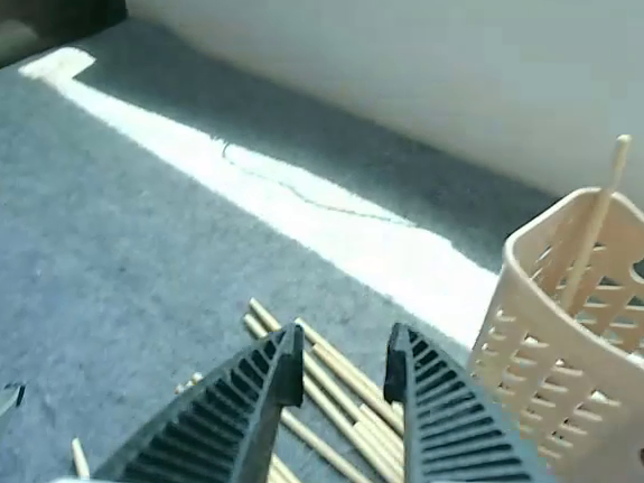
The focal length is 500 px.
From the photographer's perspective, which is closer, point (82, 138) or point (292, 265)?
point (292, 265)

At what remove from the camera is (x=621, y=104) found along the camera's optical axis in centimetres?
38.0

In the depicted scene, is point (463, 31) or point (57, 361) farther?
point (463, 31)

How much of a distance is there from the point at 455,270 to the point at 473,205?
81mm

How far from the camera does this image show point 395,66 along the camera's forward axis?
47.9 centimetres

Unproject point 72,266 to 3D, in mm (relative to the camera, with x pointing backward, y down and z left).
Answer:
(-395, 19, 192)

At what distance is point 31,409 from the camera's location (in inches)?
12.47

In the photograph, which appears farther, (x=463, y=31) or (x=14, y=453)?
(x=463, y=31)

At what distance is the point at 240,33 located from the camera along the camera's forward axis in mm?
575

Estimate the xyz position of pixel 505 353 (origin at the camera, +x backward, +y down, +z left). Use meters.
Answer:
(-0.237, 0.053, -0.087)

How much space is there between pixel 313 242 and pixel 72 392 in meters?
0.199

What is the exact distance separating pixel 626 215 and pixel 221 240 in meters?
0.290

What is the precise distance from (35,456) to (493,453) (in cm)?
30.3

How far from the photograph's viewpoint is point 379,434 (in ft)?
0.993

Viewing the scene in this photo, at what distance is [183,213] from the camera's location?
43.6 cm

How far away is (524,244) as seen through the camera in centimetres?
21.5

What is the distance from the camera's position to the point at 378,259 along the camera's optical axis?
0.404m

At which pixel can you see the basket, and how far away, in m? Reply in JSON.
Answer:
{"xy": [569, 332], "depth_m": 0.193}
